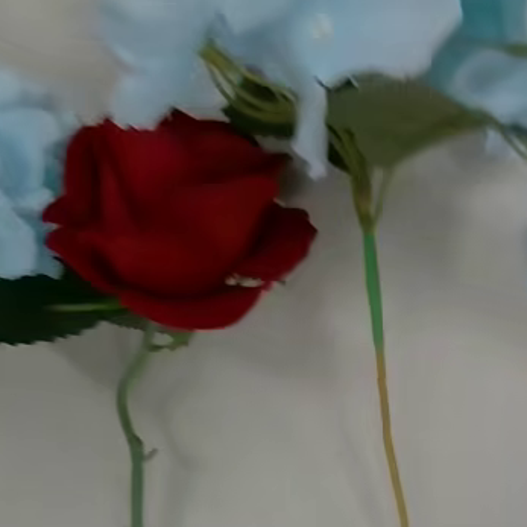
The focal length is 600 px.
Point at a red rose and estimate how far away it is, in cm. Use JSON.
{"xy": [181, 222], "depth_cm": 18.8}
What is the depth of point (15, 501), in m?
0.310
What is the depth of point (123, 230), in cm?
18.9
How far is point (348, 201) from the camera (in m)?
0.243
